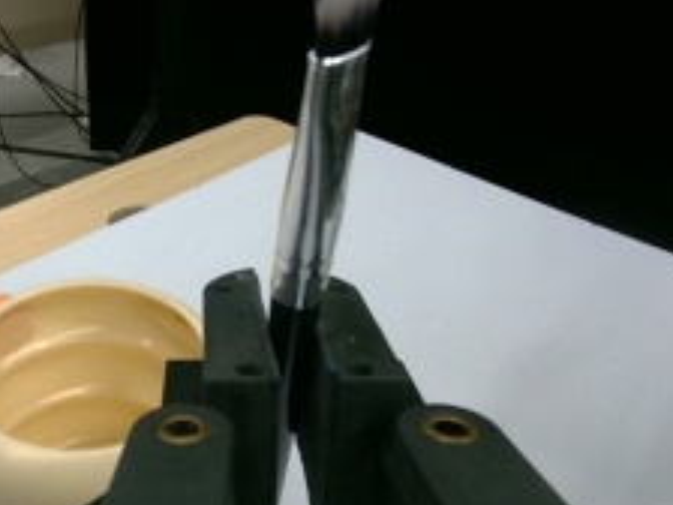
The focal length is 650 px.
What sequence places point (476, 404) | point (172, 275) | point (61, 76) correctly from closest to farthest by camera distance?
1. point (476, 404)
2. point (172, 275)
3. point (61, 76)

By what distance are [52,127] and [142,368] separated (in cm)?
200.0

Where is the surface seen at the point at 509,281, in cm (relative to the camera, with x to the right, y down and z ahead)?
(11.5, 2.0, 47.1)

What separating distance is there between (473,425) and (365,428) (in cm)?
1.3

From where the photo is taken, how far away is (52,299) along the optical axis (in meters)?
0.23

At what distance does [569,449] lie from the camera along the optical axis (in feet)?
1.16

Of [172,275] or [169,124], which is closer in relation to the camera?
[172,275]

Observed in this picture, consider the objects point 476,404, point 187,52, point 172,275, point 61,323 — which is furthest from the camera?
point 187,52

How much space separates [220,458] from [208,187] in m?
0.46

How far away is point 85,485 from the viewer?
0.17 metres

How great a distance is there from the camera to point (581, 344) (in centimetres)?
42.7

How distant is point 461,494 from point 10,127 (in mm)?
2208

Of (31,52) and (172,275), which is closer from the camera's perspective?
(172,275)

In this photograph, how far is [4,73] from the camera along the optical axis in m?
2.27

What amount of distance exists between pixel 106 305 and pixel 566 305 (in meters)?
0.32

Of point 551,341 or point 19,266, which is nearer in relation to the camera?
point 19,266

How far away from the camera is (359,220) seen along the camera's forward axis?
503 millimetres

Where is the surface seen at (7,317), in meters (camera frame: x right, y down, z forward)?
(-0.117, 0.023, 0.216)

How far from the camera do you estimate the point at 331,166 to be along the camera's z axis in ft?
0.27

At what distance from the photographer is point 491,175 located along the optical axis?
3.592 ft

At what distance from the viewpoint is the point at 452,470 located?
6.6 cm

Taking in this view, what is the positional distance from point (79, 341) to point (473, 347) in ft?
0.80

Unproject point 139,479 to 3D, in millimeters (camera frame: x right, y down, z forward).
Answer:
(-19, 22, 60)
